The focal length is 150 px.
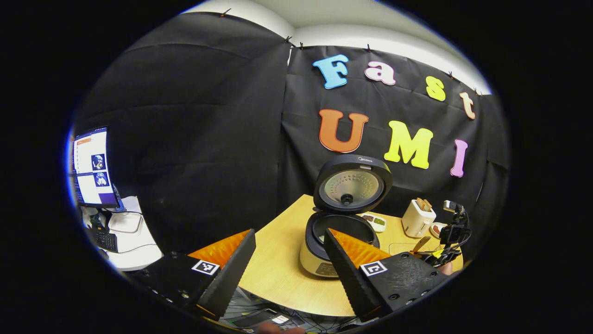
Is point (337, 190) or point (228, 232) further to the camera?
point (228, 232)

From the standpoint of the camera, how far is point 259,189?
975mm

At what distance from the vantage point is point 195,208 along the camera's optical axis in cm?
65.2

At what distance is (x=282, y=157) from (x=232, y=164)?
1.242 feet

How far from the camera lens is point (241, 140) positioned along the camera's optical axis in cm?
78.4

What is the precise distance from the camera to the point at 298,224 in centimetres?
62.7

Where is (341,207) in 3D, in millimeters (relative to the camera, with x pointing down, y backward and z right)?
(149, -466, 154)

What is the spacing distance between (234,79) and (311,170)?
0.80m

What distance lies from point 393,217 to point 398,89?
93.1 cm

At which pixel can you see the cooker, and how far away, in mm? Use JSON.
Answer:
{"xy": [352, 224], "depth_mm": 454}

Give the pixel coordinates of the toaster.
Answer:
[417,217]

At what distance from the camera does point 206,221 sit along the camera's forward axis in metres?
0.72

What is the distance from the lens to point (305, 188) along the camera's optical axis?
104.1 cm

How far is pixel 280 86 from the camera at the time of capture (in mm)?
861

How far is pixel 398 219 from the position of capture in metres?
0.68

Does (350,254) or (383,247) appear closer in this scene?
(350,254)

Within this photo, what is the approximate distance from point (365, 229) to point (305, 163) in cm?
65.3

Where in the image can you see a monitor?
(92, 167)

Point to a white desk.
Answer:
(134, 251)

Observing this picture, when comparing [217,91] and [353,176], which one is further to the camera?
[217,91]

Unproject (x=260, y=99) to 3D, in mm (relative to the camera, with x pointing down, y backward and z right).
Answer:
(-473, -786, -213)
